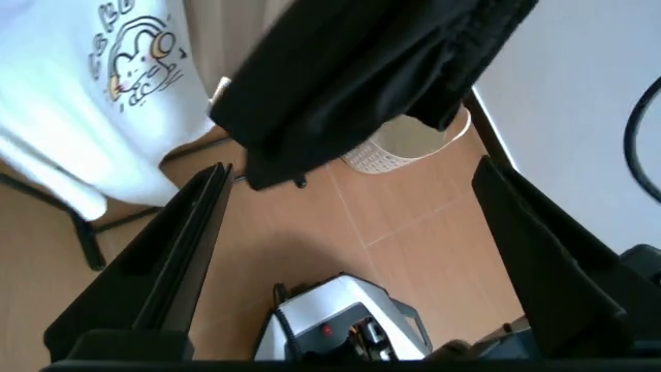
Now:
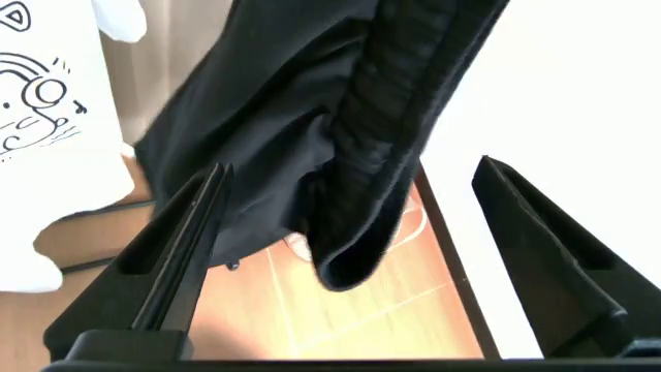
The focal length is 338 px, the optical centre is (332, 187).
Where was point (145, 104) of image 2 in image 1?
[207, 50]
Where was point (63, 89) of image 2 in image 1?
[173, 39]
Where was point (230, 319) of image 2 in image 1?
[306, 227]
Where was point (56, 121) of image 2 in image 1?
[169, 67]
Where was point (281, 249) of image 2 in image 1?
[340, 166]
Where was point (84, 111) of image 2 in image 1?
[185, 56]
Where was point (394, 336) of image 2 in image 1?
[448, 230]
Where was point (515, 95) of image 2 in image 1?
out of view
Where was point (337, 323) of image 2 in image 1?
[396, 223]
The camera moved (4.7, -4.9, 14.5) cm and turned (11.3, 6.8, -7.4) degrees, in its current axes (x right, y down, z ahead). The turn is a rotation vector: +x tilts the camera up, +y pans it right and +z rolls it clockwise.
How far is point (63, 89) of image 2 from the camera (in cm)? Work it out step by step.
Match in image 1: (173, 39)
Lens distortion: too large to triangulate
Estimated depth ≈ 45.7 cm
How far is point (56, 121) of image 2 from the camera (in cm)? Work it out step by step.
Match in image 1: (169, 67)
Lens distortion: too large to triangulate
Estimated depth ≈ 49.3 cm
